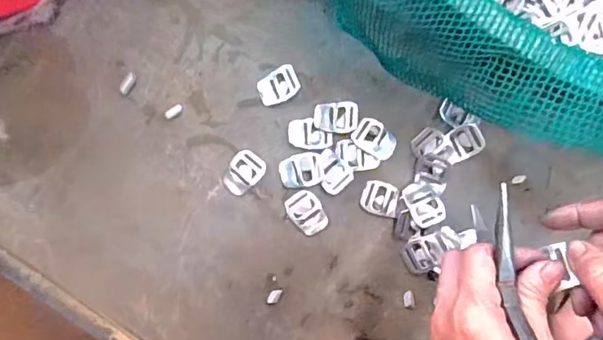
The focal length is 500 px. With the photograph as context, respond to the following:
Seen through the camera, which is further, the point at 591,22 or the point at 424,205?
the point at 424,205

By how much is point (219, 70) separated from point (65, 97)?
15.2 centimetres

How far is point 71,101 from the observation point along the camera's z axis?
0.476 m

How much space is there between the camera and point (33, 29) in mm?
466

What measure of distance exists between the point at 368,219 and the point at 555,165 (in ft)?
0.566

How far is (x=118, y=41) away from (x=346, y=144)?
0.238 m

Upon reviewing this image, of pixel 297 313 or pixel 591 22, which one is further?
pixel 297 313

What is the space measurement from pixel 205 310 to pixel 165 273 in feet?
0.162

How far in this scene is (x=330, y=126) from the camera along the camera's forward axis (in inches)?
17.62

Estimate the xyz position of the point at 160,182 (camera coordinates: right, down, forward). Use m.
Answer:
(-0.130, 0.012, 0.459)

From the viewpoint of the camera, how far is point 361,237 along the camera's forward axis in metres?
0.444

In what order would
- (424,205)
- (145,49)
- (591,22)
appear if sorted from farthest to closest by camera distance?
(145,49) > (424,205) > (591,22)

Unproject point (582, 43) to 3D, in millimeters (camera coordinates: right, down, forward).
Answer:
(208, -94, 368)

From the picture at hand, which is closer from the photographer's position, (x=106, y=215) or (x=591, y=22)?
(x=591, y=22)

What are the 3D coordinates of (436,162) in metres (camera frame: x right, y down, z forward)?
(0.119, -0.007, 0.437)

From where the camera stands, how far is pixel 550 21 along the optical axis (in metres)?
0.375

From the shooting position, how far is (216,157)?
0.458m

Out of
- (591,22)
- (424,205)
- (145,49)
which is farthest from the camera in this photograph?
(145,49)

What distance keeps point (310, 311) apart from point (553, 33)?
301mm

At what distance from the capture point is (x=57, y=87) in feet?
1.553

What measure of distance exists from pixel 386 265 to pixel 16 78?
0.389 metres

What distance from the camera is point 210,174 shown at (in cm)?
45.6

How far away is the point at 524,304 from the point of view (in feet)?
0.908
